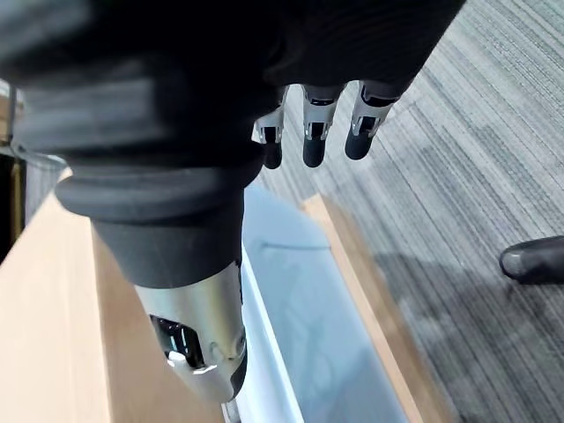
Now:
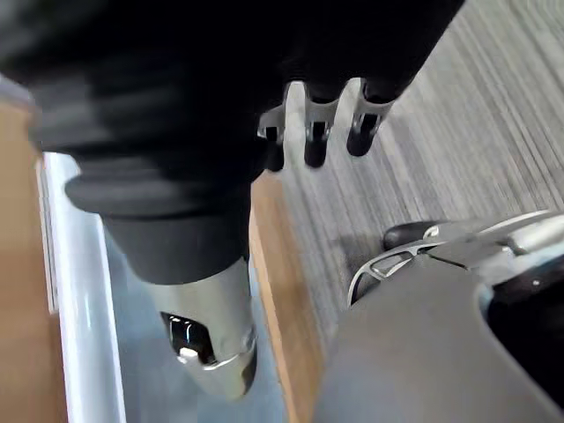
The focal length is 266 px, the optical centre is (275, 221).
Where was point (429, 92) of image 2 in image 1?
[513, 94]
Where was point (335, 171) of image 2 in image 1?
[417, 194]
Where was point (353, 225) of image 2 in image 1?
[455, 252]
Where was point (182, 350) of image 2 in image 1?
on the gripper
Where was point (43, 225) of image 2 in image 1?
hidden
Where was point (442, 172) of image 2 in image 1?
[554, 176]
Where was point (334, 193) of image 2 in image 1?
[422, 219]
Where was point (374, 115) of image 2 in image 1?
on the gripper
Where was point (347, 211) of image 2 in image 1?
[443, 238]
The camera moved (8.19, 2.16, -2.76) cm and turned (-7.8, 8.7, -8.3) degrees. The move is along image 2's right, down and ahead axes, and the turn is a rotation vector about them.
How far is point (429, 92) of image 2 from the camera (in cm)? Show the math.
Match in image 1: (513, 94)
Lens distortion: small
Without the rotation = (513, 94) rotated by (7.8, -8.7, 8.3) degrees = (477, 97)
Parallax in x = 477 - 429 = 48 px
Pixels from centre = 477 - 275 = 202 px
Depth = (focal length · move right - pixels from centre · move ahead) / parallax = (266 · 8.19 - 202 · (-2.76)) / 48 = (2178.54 - (-557.52)) / 48 = 2736.06 / 48 = 57.0 cm
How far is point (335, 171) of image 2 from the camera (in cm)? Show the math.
Match in image 1: (417, 194)
Lens distortion: small
Without the rotation = (417, 194) rotated by (7.8, -8.7, 8.3) degrees = (375, 177)
Parallax in x = 375 - 335 = 40 px
Pixels from centre = 375 - 275 = 100 px
Depth = (focal length · move right - pixels from centre · move ahead) / parallax = (266 · 8.19 - 100 · (-2.76)) / 40 = (2178.54 - (-276)) / 40 = 2454.54 / 40 = 61.4 cm
